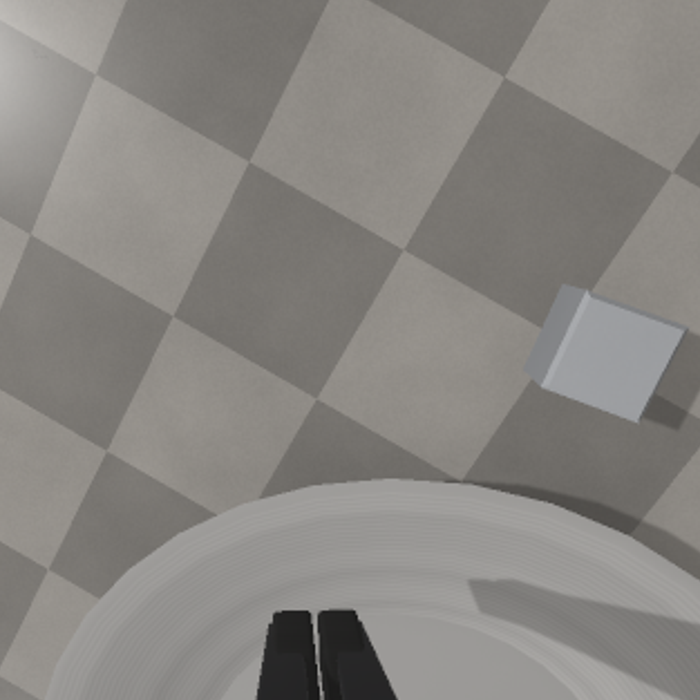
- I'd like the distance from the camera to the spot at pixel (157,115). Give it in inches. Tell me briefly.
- 6.2 in.
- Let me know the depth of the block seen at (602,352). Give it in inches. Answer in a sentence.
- It's about 5.5 in away.
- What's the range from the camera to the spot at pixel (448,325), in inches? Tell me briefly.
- 6.4 in or so.
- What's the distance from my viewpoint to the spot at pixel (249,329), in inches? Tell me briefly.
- About 6.5 in from the camera.
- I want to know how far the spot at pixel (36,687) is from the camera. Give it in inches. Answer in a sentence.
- I'd say 7.3 in.
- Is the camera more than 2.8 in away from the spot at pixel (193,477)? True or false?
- true
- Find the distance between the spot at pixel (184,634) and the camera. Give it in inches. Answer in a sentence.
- The spot at pixel (184,634) sits about 6.5 in away.
